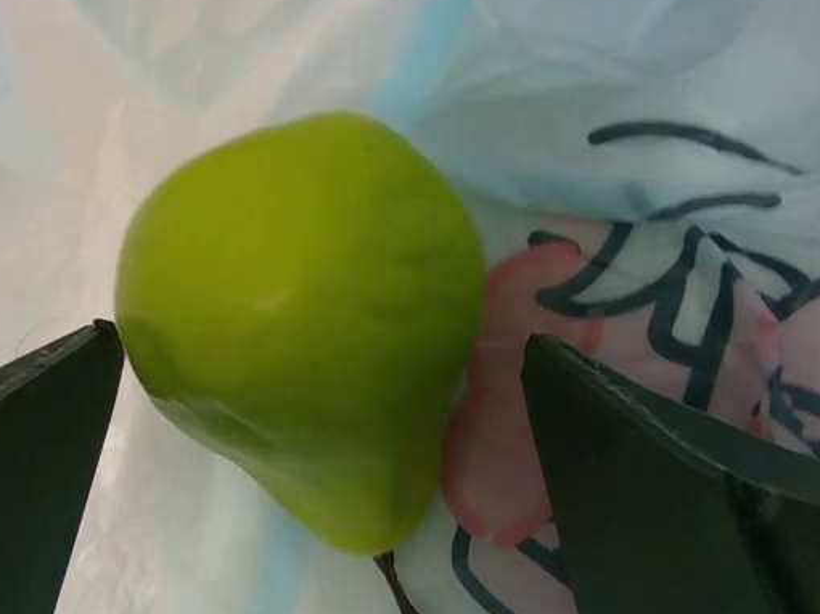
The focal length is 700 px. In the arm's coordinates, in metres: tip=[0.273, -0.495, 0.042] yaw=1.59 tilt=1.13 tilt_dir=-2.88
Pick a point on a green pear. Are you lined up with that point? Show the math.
Green pear: pixel (303, 278)
Going straight down, the gripper lands at: (319, 346)
Offset right in the picture ≈ 0.018 m (as if seen from straight overhead; perspective puts the point's pixel left of the landing spot)
Offset up in the picture ≈ 0.008 m
Picture right, in the arm's axes = (cos(yaw), sin(yaw)) = (cos(1.59), sin(1.59)) = (-0.019, 1.000)
Picture up, in the arm's axes = (-sin(yaw), cos(yaw)) = (-1.000, -0.019)
Move = offset right × picture right + offset up × picture up = 0.018 × (-0.019, 1.000) + 0.008 × (-1.000, -0.019) = (-0.008, 0.018) m
Goal = tip + move = (0.273, -0.495) + (-0.008, 0.018) = (0.265, -0.477) m
Length of the move = √((-0.008)² + 0.018²) = 0.01970 m
Lined up (within 0.02 m)? 0.01970 < 0.02, so yes
